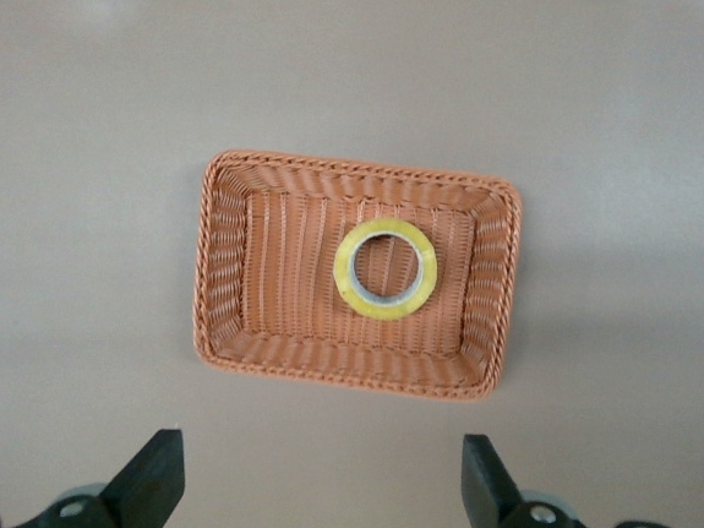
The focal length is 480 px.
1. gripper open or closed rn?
Open, jaws spread wide.
2. Let me know the depth of point x=50, y=444.
61.2 cm
3. How distant is point x=557, y=366 from the basket at x=220, y=276?
41.5 cm
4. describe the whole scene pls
A rectangular orange-brown woven basket sits on a plain grey surface, with a roll of yellowish tape lying flat inside it. Two black gripper fingers come in at the bottom left and bottom right of the view. Nothing else is on the surface.
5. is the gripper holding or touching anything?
No, there's nothing between the fingers and they aren't visibly touching anything.
6. how about point x=562, y=458, is it farther than 40 cm from the camera
Yes
